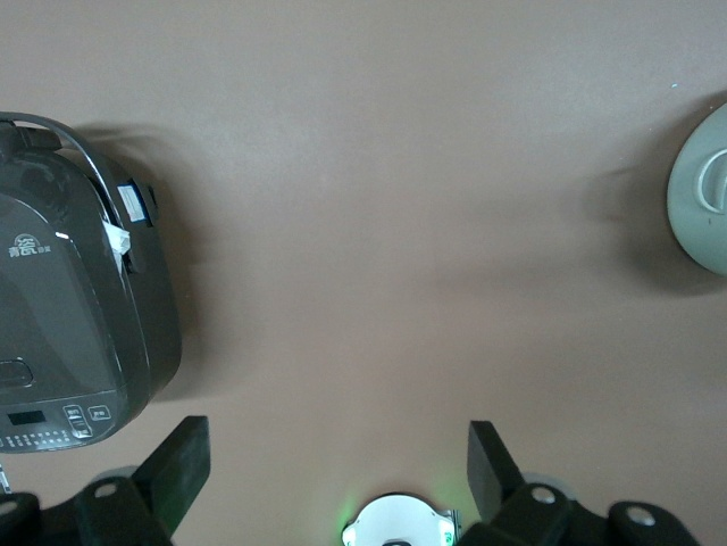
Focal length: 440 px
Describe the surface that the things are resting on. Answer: They are on a plain, smooth, beige-grey surface.
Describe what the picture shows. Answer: A dark rice cooker sits at the left and a pale green round object with a raised handle is partly visible at the right, with black gripper parts and a white rounded device along the bottom edge.
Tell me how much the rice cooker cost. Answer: Can't tell from the photo.
Note to self: check how much farther the point at (435, 358) is from the camera than the point at (83, 527). Answer: Around 569 mm.
How much more distant than the cooker at (69, 306) is the point at (353, 90)? Answer: Around 116 mm.
